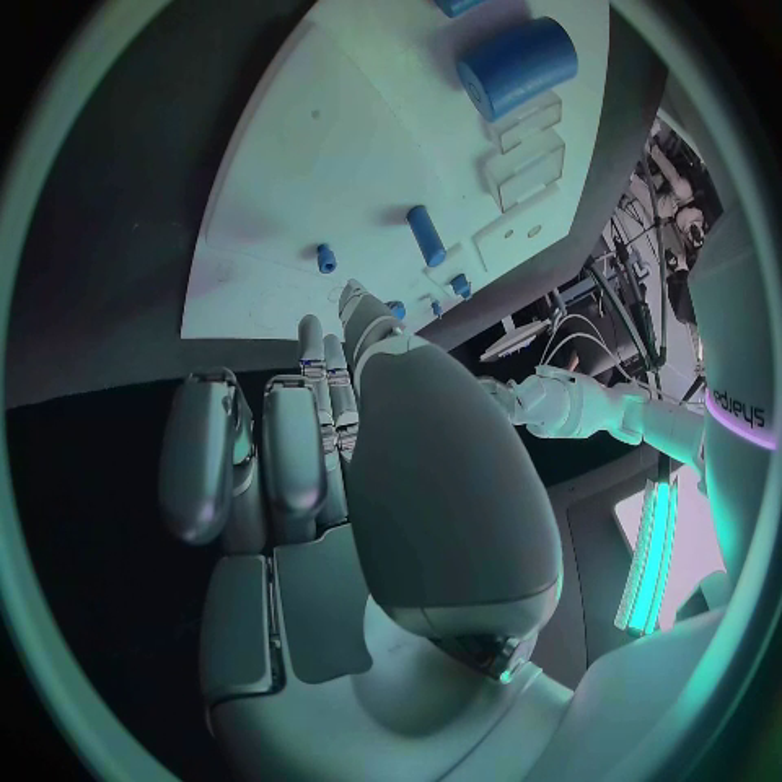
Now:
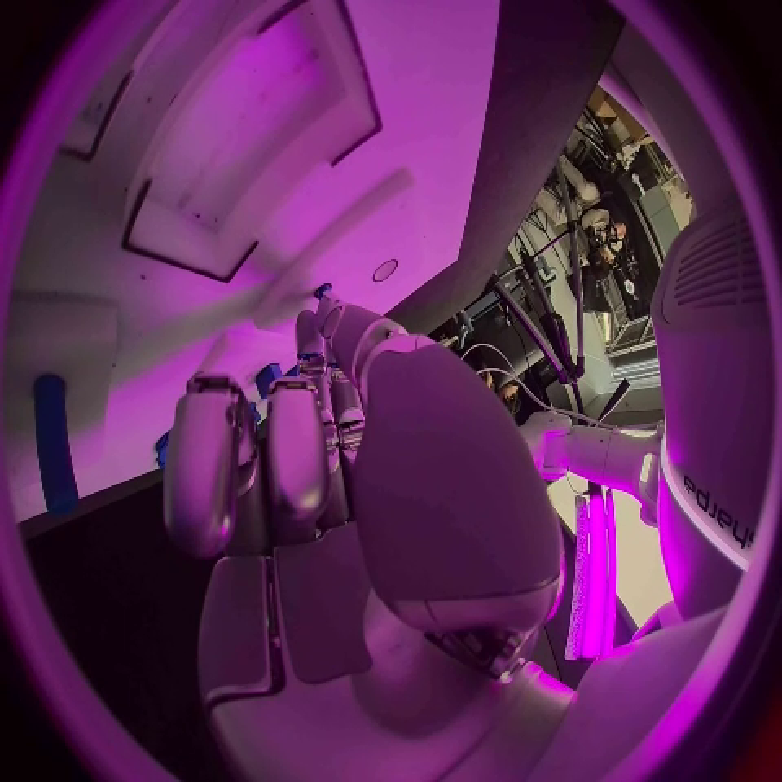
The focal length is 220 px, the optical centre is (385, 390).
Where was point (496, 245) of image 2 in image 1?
[593, 227]
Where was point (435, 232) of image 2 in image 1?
[559, 214]
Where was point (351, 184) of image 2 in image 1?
[536, 188]
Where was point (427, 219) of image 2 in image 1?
[557, 207]
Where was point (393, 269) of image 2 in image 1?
[536, 232]
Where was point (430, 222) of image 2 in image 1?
[558, 209]
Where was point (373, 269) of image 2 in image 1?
[529, 229]
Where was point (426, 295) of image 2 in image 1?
[543, 259]
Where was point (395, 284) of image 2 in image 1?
[533, 243]
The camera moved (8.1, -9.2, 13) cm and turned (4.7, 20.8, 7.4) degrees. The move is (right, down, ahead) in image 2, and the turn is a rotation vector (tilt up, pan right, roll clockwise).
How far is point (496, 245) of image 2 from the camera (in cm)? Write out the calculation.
Match in image 1: (593, 227)
Lens distortion: too large to triangulate
Depth by eye ≈ 27.8 cm
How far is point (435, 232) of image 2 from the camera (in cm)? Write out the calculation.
Match in image 1: (559, 214)
Lens distortion: too large to triangulate
Depth by eye ≈ 16.0 cm
